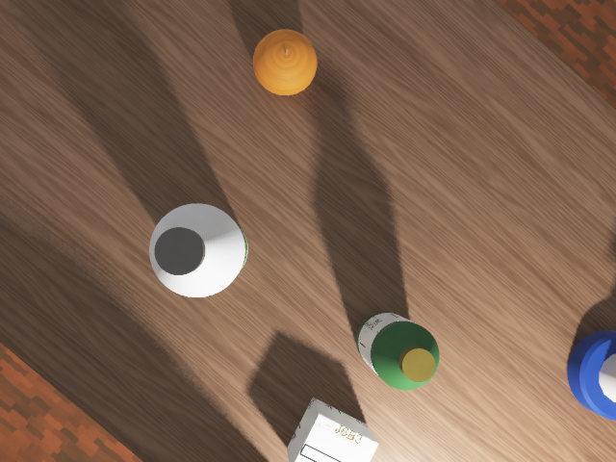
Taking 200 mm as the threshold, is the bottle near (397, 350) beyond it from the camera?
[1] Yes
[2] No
1
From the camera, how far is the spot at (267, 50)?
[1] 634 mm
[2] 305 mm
1
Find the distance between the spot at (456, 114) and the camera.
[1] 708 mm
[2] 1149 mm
1
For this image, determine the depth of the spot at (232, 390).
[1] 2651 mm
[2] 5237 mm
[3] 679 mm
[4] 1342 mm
3
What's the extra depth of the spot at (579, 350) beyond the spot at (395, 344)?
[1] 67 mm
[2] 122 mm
2
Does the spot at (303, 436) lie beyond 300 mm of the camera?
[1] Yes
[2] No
1
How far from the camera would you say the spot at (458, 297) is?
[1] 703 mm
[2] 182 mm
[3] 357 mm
1
